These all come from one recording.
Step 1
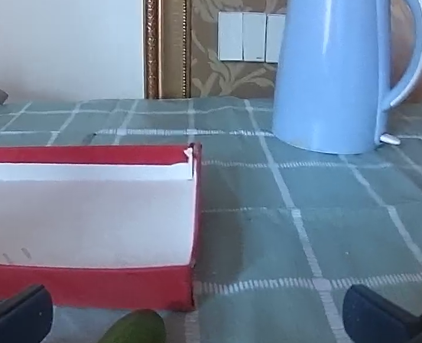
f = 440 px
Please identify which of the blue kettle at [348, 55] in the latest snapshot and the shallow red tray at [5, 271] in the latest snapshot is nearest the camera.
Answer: The shallow red tray.
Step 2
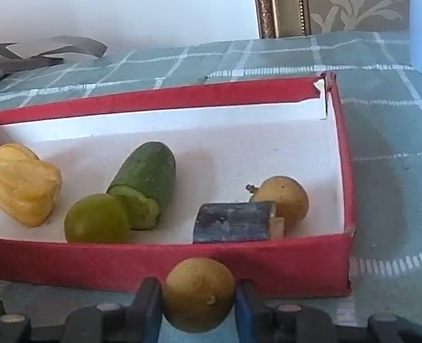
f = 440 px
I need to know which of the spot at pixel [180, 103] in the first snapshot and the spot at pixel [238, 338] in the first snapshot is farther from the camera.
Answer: The spot at pixel [180, 103] in the first snapshot.
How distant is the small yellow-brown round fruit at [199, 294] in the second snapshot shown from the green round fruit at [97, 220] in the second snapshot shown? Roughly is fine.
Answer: Approximately 10 centimeters.
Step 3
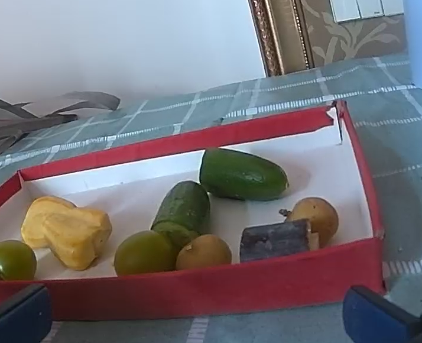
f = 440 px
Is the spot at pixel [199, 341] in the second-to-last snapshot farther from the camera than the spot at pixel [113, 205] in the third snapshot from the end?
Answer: No.
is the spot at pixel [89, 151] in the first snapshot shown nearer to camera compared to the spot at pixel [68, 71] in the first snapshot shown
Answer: Yes.
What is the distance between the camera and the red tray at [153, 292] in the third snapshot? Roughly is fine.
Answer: Approximately 21 centimeters.
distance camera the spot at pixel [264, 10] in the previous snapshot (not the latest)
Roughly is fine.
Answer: Approximately 67 centimeters.
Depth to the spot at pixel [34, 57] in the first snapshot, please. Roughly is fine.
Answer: Approximately 84 centimeters.
